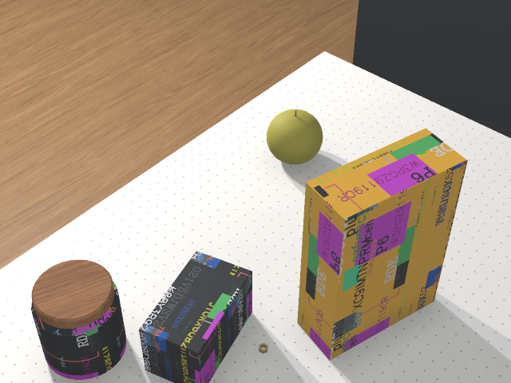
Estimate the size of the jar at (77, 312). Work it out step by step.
Real span ≈ 12.5 cm
Edge pixels: (63, 261), (96, 376)
Apparent span = √((96 − 63)² + (376 − 261)²) = 120 px
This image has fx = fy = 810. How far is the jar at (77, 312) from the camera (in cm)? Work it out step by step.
Depth = focal length × real span ÷ apparent span = 810 × 12.5 ÷ 120 = 84.4 cm
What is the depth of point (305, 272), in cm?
84.0
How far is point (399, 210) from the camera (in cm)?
77.0
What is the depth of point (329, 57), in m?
1.301
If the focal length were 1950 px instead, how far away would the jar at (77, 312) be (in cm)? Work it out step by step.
Depth = focal length × real span ÷ apparent span = 1950 × 12.5 ÷ 120 = 203.1 cm
